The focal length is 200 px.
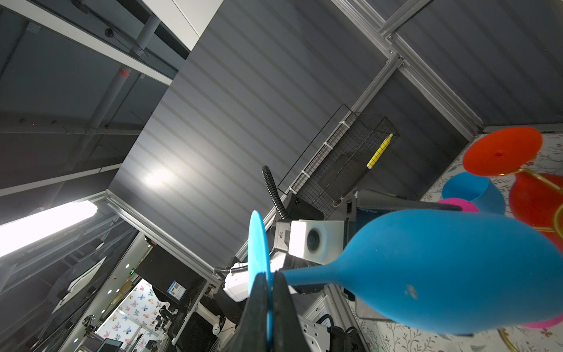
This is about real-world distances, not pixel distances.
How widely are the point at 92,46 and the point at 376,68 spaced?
1.945 meters

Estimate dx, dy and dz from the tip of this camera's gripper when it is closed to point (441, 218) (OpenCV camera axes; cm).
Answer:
(9.5, -2.6, 1.4)

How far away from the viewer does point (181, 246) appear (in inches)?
30.91

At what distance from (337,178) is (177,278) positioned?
2.533 ft

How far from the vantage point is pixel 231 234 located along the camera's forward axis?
779 mm

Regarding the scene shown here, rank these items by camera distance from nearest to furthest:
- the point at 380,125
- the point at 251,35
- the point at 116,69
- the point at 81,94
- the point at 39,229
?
the point at 39,229 → the point at 251,35 → the point at 380,125 → the point at 81,94 → the point at 116,69

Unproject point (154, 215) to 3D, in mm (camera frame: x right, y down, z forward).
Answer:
(-450, 159, 764)

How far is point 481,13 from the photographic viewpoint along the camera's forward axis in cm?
44.4

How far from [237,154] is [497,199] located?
674 millimetres

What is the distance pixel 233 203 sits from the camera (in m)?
0.759

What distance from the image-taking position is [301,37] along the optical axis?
2.193 feet

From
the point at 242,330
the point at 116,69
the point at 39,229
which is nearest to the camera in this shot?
the point at 242,330

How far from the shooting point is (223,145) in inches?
28.44

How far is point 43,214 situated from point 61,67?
213.5 cm

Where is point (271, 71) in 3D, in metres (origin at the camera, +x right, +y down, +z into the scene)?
(0.000, -0.325, 0.684)

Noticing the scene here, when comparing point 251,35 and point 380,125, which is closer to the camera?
point 251,35

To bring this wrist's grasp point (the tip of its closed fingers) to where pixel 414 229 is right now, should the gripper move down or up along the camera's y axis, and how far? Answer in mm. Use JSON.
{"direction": "up", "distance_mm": 22}

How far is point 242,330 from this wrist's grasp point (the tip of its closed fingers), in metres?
0.032

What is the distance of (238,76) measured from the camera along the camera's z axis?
68.4 cm

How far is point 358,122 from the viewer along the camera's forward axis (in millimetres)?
707

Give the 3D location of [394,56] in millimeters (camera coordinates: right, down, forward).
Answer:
(414, -362, 659)

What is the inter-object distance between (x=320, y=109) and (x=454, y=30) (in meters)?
0.383

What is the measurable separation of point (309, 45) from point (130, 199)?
0.835 metres

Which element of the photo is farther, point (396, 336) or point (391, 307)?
point (396, 336)

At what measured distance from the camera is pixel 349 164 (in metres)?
0.631

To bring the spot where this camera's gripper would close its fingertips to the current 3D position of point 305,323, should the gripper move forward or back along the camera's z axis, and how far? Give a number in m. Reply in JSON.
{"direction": "back", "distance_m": 0.029}

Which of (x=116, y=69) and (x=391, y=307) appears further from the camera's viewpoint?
(x=116, y=69)
